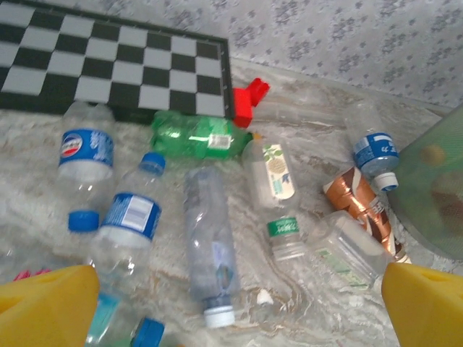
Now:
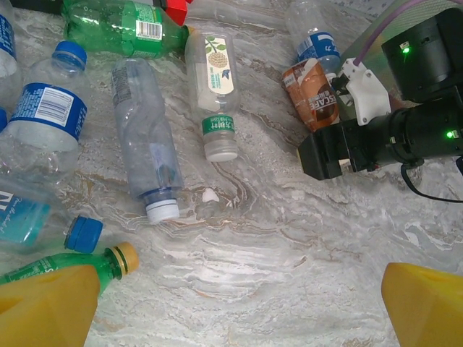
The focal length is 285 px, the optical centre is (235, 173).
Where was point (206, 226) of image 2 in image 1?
[259, 331]
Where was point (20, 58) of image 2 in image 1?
[115, 164]
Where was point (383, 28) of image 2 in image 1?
[446, 134]
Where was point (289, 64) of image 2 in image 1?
[346, 159]
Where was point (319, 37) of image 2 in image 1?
[375, 138]
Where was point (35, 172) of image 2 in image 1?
[115, 272]
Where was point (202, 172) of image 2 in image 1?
[258, 271]
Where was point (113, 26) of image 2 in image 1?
[190, 138]
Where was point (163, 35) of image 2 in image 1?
[231, 143]
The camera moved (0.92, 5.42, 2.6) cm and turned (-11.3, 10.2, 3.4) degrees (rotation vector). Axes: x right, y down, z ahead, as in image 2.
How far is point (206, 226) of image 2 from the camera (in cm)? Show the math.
Same point in image 1: (259, 331)
Lens distortion: small
With the camera's turn undone = (259, 331) rotated by (11.3, -10.2, -3.4) degrees = (215, 264)
Parallax in y = 264 - 226 = 38 px
Pixels from centre = 264 - 173 = 91 px
Depth = (focal length * move down - pixels from centre * move ahead) / parallax = (285 * 5.42 - 91 * 2.6) / 38 = (1544.7 - 236.6) / 38 = 1308.1 / 38 = 34.4 cm
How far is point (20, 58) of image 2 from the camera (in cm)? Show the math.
Same point in image 1: (115, 164)
Lens distortion: small
With the camera's turn undone = (115, 164) rotated by (11.3, -10.2, -3.4) degrees = (43, 112)
Parallax in y = 112 - 58 = 54 px
Pixels from centre = 112 - 173 = -61 px
Depth = (focal length * move down - pixels from centre * move ahead) / parallax = (285 * 5.42 - (-61) * 2.6) / 54 = (1544.7 - (-158.6)) / 54 = 1703.3 / 54 = 31.5 cm
